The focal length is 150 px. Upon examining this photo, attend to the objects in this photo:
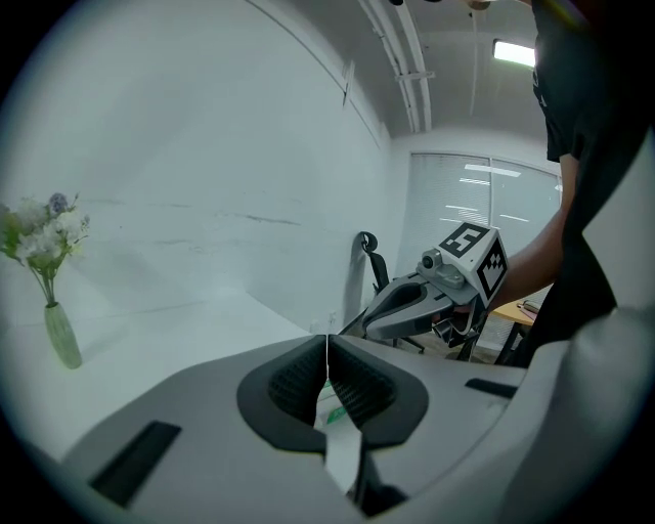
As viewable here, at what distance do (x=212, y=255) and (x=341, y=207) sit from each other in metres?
1.00

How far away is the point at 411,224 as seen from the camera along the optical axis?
2256 millimetres

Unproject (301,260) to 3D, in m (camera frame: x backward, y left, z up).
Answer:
(-0.953, 0.174, 0.007)

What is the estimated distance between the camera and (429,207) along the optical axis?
2.10 metres

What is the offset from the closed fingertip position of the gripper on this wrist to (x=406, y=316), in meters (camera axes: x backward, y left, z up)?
(-0.047, -0.079, -0.008)

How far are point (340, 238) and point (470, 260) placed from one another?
47.19 inches

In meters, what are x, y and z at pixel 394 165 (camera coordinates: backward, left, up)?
(-2.274, -1.111, 1.644)

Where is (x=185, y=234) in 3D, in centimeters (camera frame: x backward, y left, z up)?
(-41.5, 49.2, 9.2)

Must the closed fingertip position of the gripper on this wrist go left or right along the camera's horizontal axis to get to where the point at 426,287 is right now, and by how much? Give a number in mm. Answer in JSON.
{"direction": "right", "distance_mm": 119}

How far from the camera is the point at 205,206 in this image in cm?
45.3

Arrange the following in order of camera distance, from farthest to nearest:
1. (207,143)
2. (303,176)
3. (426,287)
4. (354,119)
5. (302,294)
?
(354,119), (302,294), (303,176), (207,143), (426,287)

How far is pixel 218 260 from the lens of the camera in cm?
52.9

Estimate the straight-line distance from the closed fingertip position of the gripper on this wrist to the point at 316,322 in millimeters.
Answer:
1261

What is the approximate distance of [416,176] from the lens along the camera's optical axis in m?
2.15

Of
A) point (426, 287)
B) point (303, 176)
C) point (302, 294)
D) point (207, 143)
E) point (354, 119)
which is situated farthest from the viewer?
point (354, 119)

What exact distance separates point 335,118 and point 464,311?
4.707ft

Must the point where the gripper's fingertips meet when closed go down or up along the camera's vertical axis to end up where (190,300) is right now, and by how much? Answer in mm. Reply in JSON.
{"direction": "down", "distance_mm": 90}

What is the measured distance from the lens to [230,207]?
1.754 ft

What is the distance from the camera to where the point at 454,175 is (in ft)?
6.08

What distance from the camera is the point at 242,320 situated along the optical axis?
17.52 inches

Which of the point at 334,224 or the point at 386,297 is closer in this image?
the point at 386,297

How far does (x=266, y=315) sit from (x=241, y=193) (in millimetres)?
494

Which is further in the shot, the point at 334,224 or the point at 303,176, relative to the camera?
the point at 334,224

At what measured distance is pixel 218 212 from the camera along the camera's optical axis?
498 millimetres

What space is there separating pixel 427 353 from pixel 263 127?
2.57 meters

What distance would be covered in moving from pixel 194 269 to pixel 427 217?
2715 mm

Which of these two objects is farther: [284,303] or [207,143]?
[284,303]
